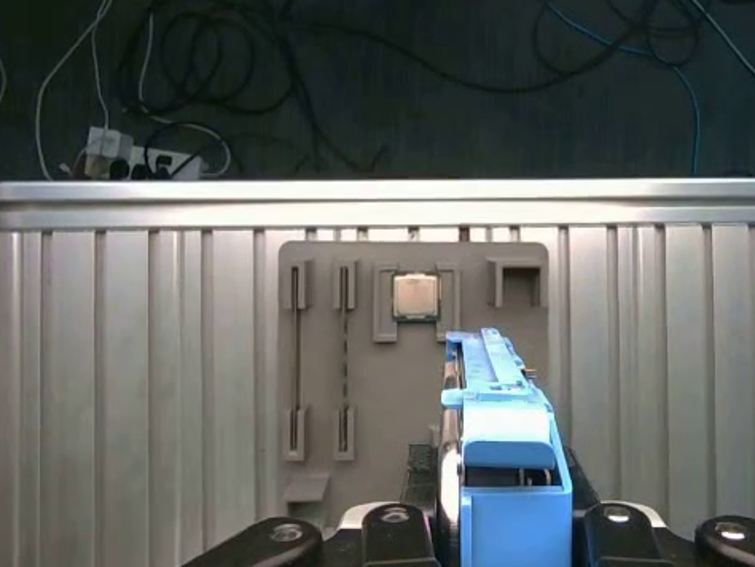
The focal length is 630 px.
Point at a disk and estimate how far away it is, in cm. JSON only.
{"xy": [512, 502], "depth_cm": 11.6}
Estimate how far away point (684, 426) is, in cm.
50.2
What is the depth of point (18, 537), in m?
0.467
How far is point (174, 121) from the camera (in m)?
1.263
